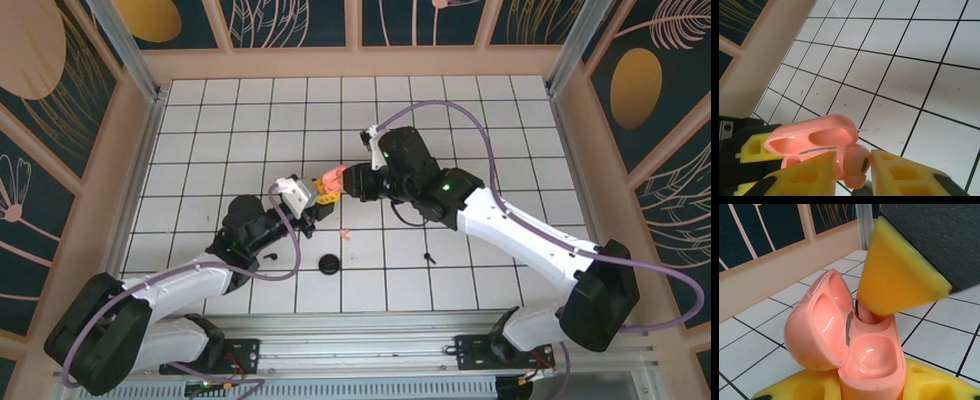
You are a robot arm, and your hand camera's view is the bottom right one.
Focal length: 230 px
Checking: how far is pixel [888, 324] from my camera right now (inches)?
Close to 3.6 inches.
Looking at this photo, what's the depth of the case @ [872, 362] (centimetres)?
That's 7.8 centimetres.
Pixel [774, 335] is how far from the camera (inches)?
It's 19.0 inches away.
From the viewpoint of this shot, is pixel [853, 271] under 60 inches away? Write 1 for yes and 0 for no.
1
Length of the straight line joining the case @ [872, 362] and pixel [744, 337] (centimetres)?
It comes to 47.5 centimetres.
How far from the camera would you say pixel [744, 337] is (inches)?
I'd estimate 19.4 inches.
